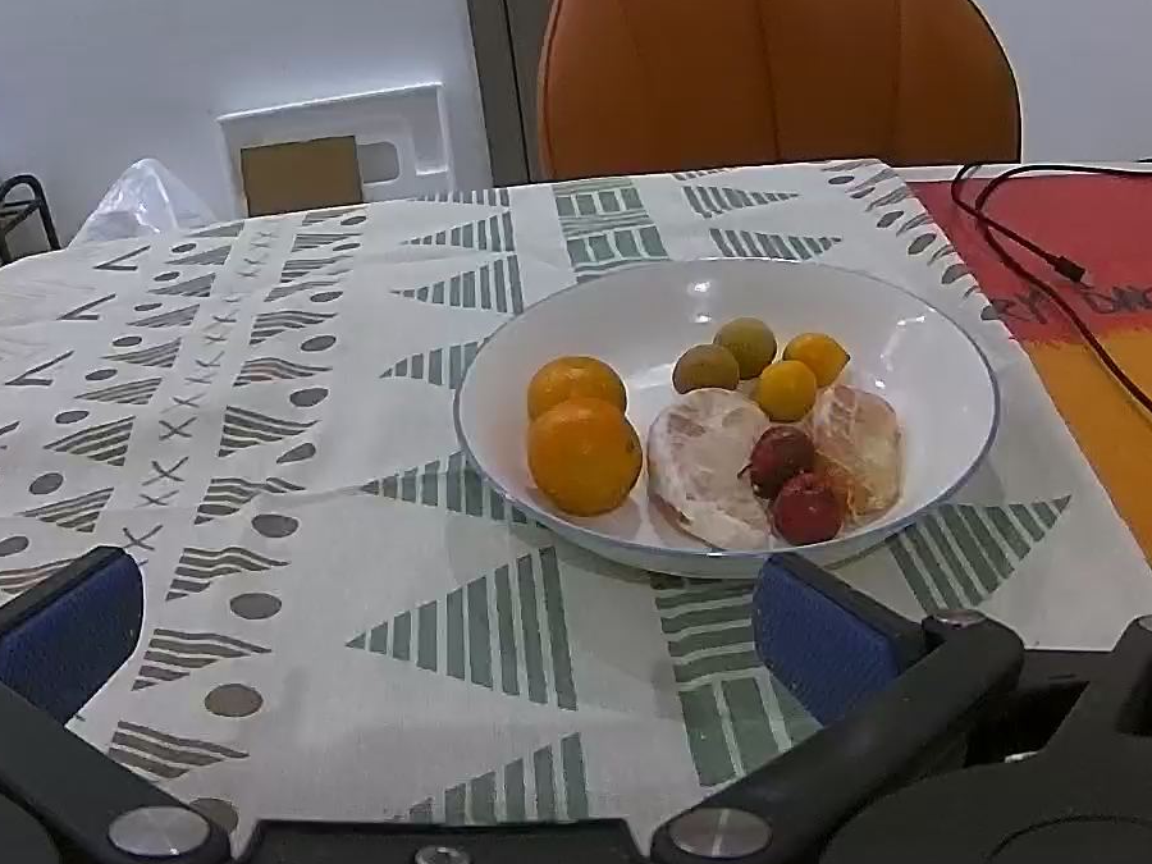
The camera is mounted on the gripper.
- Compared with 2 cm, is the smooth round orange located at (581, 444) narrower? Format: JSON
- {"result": false}
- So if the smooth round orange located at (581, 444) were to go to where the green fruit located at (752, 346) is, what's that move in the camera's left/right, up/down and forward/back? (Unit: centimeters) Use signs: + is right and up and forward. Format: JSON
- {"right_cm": 8.2, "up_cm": 3.2, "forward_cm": 6.5}
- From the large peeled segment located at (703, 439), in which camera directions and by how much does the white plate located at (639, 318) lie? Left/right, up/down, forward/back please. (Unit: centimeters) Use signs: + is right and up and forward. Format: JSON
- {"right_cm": -0.7, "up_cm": 4.5, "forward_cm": 8.3}
